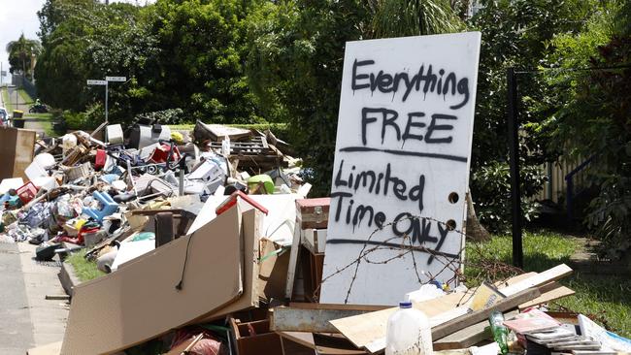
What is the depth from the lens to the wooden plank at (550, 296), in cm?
493.8
